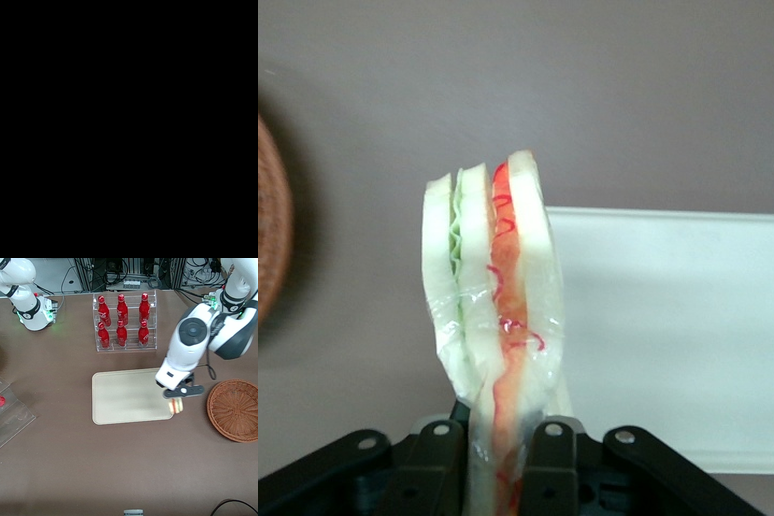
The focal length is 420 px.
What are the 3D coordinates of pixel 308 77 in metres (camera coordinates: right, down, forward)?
(-0.184, -0.159, 0.377)

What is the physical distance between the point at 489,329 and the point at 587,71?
307 mm

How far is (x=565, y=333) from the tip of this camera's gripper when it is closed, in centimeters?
25.1

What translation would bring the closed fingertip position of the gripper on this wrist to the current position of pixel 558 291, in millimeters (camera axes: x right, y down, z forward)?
(20, -43, -21)

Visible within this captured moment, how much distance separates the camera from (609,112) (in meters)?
0.374

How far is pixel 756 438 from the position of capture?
16.43 inches

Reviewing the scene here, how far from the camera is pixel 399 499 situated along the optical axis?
3.34 inches

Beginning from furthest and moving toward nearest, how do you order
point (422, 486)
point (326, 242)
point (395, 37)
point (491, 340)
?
point (326, 242)
point (395, 37)
point (491, 340)
point (422, 486)

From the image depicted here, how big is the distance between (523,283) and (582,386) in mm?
306

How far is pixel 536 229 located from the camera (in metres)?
0.148

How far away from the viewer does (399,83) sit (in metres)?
0.376

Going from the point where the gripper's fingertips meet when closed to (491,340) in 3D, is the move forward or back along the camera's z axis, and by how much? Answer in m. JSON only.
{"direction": "back", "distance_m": 0.026}

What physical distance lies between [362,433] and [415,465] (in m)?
0.025

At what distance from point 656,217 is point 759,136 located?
11.8 cm

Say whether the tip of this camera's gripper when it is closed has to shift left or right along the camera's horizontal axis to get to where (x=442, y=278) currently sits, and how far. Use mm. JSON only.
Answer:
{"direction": "left", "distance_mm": 21}

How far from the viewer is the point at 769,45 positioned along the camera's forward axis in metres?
0.360

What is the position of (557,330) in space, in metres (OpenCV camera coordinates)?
(0.014, 0.024, 0.138)

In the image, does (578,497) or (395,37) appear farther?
(395,37)

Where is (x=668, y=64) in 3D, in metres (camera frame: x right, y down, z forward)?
(0.136, -0.172, 0.366)

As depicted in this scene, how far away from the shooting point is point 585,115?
37.5 cm

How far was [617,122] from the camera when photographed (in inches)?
14.77

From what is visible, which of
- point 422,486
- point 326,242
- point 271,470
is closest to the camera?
point 422,486

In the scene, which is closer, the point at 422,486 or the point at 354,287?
the point at 422,486

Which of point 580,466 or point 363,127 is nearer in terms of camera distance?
point 580,466

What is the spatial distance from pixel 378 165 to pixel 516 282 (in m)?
0.291

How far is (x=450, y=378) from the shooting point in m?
0.140

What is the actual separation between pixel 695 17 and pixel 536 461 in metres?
0.397
